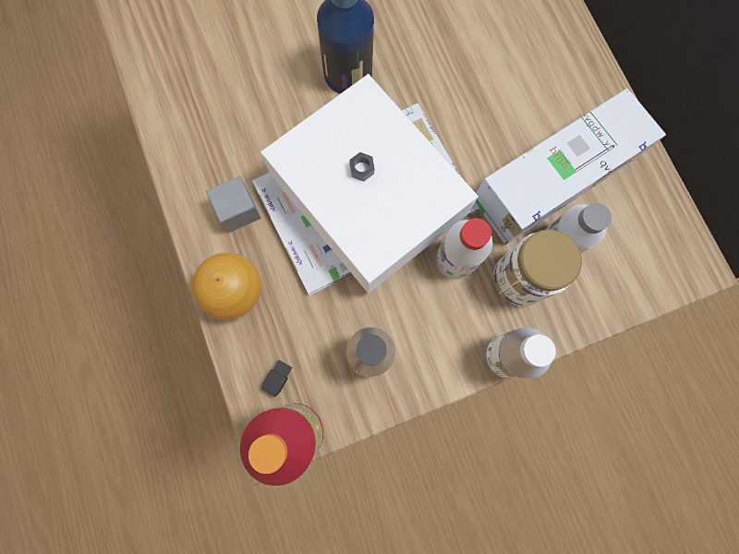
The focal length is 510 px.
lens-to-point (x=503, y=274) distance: 57.2 cm.
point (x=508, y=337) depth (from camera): 52.2 cm.
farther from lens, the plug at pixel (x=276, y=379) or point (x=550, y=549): Point (x=550, y=549).
